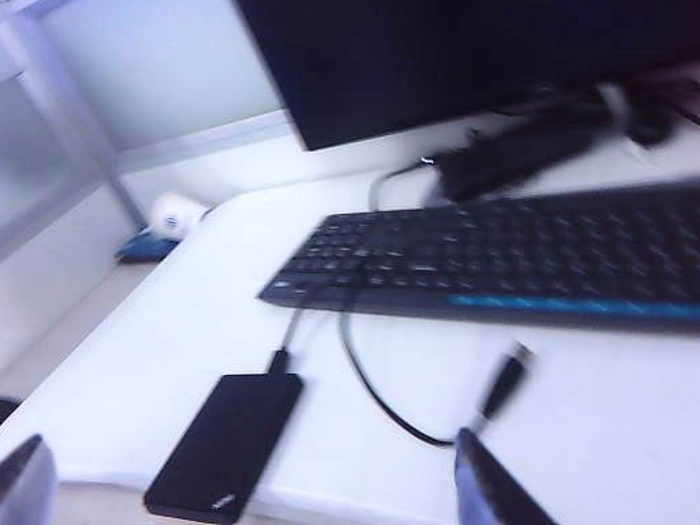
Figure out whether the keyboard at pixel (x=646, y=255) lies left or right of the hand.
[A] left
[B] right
B
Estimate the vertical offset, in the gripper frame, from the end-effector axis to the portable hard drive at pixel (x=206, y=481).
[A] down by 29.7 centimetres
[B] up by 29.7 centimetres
A
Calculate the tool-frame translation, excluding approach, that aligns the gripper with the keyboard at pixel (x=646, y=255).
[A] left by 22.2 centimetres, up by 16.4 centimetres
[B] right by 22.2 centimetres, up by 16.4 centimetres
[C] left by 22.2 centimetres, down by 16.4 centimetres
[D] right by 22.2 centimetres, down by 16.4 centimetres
D
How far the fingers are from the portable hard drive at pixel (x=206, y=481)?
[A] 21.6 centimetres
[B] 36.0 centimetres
B
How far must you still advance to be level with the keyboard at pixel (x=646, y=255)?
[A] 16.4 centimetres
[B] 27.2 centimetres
B
